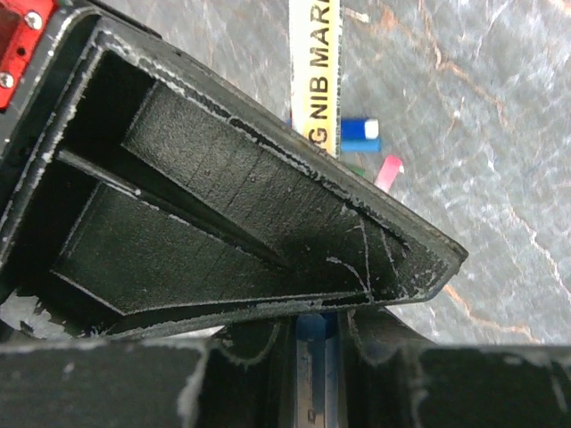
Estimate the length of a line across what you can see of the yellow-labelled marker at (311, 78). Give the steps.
Physical span ≈ 1.0 cm
Endpoints: (292, 78), (338, 78)
Span in the image = 338 − 292 = 46 px
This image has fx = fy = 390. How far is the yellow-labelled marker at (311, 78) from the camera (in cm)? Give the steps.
Depth = focal length × physical span / span in the image = 390 × 1.0 / 46 = 8.5 cm
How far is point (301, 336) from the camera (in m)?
0.076
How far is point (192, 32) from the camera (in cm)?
32.3
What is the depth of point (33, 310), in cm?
8.0
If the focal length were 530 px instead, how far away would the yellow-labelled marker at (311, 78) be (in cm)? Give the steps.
Depth = focal length × physical span / span in the image = 530 × 1.0 / 46 = 11.5 cm
